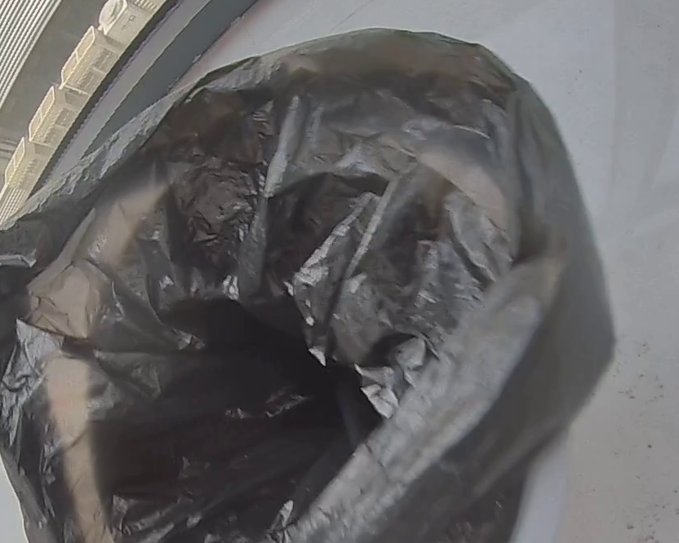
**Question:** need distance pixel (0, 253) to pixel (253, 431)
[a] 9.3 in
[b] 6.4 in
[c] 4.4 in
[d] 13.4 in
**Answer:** b

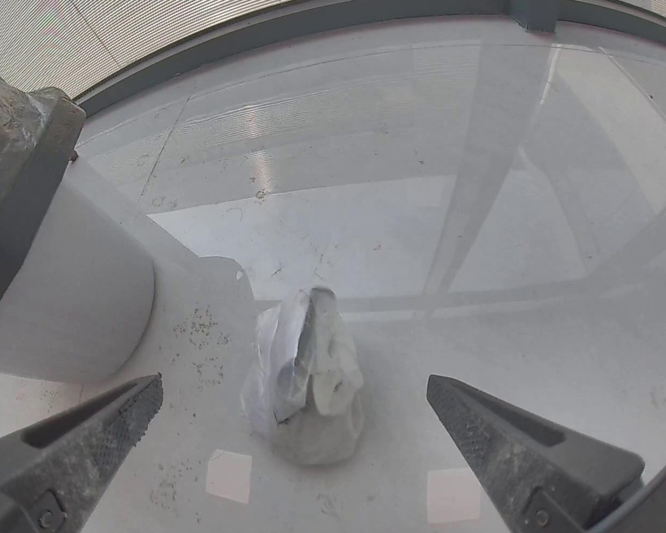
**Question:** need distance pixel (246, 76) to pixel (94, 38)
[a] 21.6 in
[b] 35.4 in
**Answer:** a

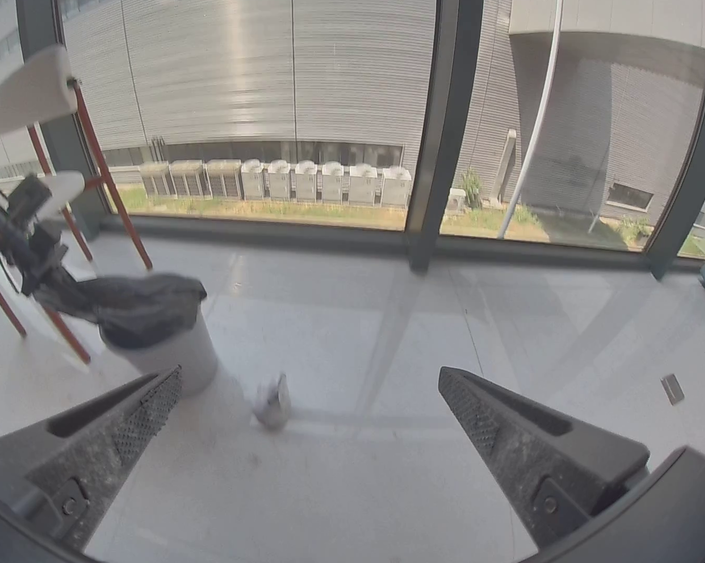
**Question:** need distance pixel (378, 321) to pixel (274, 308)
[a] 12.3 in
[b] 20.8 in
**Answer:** a

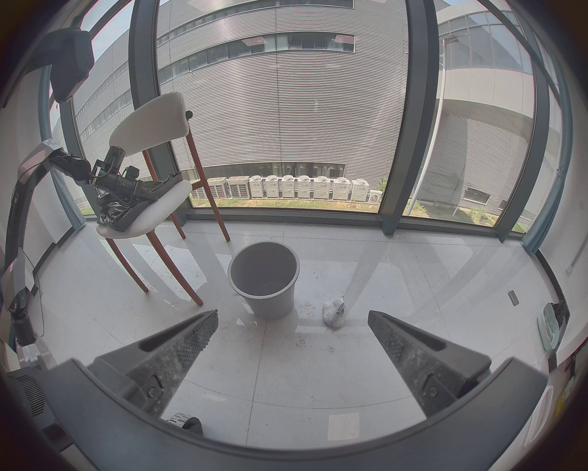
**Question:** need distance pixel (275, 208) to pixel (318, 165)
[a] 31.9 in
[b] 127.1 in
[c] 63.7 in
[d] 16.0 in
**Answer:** d

